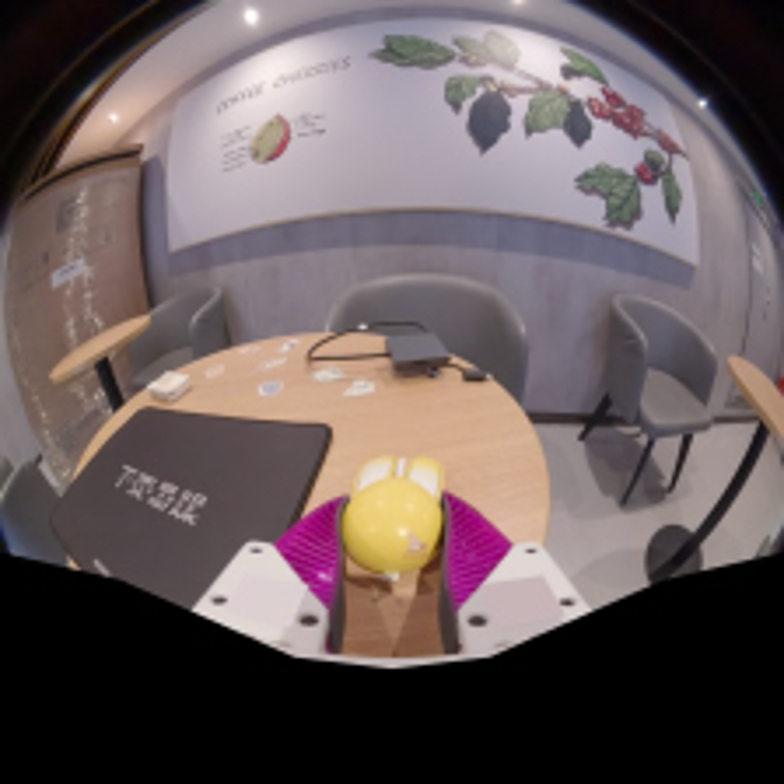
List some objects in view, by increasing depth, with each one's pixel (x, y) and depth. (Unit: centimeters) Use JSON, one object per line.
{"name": "black laptop", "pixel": [166, 502], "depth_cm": 19.1}
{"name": "small white box", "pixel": [169, 386], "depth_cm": 34.0}
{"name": "gray chair", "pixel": [474, 323], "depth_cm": 105.1}
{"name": "gray chair", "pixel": [190, 327], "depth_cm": 111.9}

